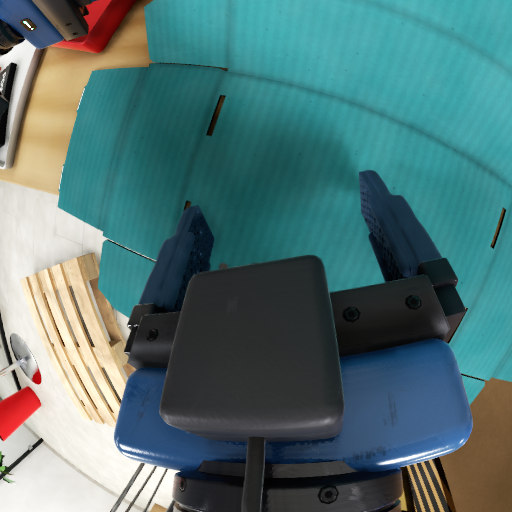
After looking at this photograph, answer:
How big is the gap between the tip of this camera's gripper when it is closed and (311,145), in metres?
0.054

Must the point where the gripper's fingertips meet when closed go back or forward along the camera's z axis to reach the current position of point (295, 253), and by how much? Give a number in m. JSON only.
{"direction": "forward", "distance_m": 0.033}

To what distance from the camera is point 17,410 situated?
5.466ft

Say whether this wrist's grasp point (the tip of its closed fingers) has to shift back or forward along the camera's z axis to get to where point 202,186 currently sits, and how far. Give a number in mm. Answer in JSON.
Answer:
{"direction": "forward", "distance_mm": 37}

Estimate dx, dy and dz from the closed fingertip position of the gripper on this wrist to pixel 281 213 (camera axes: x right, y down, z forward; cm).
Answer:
(0.3, 0.0, 2.9)

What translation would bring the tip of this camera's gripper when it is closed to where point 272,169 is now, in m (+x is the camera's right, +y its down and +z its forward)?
(-0.003, -0.031, 0.024)

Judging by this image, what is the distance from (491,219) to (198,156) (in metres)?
0.234

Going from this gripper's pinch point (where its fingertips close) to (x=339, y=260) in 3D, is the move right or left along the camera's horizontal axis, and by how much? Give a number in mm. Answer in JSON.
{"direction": "right", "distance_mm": 44}

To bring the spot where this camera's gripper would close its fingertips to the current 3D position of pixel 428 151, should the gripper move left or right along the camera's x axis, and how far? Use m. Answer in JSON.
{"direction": "right", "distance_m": 0.108}

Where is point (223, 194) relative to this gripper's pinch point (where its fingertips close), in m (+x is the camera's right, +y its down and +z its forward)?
(-0.039, -0.016, 0.035)

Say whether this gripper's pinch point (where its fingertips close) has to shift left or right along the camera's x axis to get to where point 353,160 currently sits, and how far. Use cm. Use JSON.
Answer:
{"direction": "right", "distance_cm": 5.2}

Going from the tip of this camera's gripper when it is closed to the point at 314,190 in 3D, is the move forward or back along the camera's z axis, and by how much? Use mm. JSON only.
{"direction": "forward", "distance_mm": 21}

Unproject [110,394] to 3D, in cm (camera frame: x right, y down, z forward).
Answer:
(-92.2, 87.7, 135.4)

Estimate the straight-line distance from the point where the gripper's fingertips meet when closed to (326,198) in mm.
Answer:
40

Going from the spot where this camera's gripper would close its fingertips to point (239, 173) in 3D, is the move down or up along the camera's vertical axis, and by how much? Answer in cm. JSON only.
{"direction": "up", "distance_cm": 3.0}

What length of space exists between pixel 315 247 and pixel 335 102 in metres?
0.105

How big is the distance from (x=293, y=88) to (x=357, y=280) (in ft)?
0.480

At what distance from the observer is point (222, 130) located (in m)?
0.180

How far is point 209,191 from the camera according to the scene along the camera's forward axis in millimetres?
192

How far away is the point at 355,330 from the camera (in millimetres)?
62
